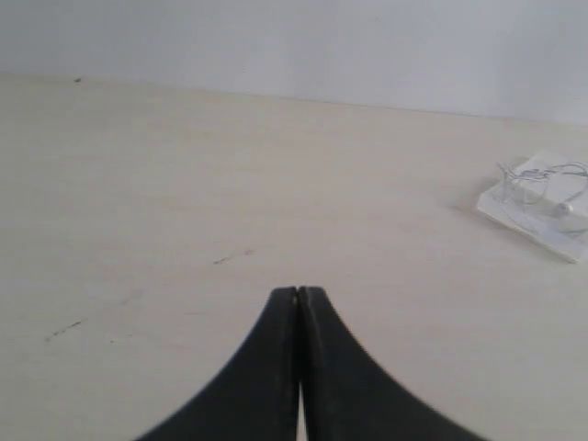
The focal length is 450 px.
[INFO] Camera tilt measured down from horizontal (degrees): 38
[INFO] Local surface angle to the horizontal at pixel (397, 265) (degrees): 0
